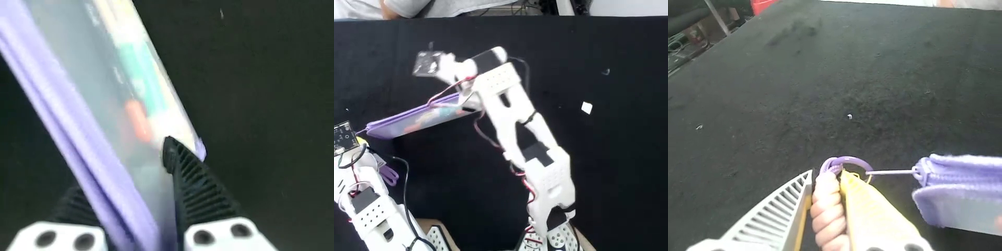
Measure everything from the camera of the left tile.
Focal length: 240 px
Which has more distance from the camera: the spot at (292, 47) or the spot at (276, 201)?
The spot at (276, 201)

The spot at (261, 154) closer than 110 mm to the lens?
No

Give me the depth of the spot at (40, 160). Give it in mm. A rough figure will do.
About 206 mm

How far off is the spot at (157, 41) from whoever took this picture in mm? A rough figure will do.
About 197 mm

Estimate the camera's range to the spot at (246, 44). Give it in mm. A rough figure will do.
About 211 mm

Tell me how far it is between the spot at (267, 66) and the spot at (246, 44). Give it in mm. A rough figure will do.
About 30 mm

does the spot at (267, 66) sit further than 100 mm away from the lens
Yes

